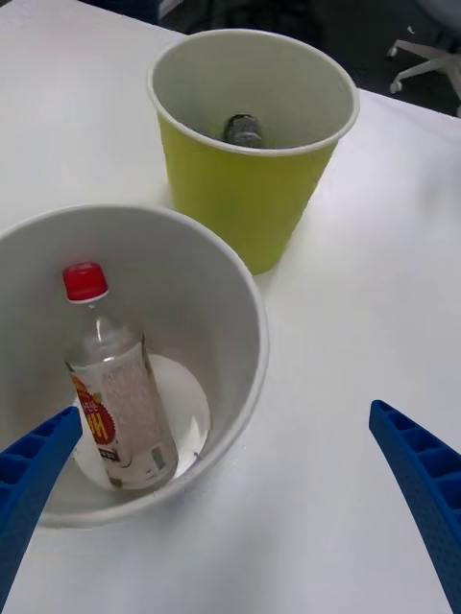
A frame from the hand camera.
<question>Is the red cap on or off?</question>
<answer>On the bottle</answer>
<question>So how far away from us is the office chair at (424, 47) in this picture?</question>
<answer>226.1 centimetres, roughly.</answer>
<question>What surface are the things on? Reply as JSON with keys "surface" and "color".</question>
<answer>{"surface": "table", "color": "white"}</answer>
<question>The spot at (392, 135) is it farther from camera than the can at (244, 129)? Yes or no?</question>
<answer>Yes.</answer>
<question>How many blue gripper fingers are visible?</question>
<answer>There are two blue gripper fingers visible.</answer>
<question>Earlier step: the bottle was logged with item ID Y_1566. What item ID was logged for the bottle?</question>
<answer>The bottle was logged with item ID Y_1566.</answer>
